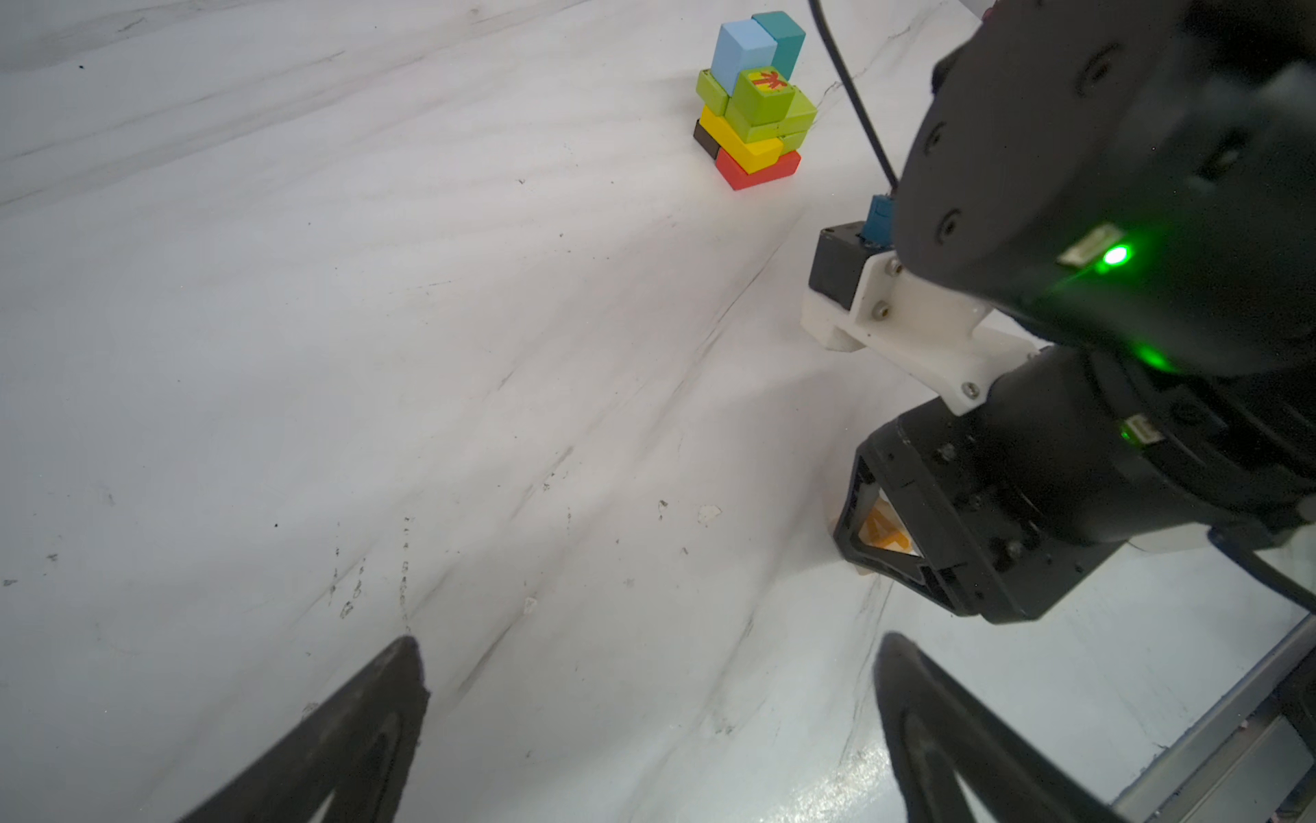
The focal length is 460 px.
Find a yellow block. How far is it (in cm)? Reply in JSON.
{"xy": [756, 156], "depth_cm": 33.3}
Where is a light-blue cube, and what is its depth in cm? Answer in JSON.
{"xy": [747, 46], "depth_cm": 30.3}
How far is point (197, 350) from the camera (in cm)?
23.3
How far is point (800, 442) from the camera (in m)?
0.266
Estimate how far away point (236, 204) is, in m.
0.274
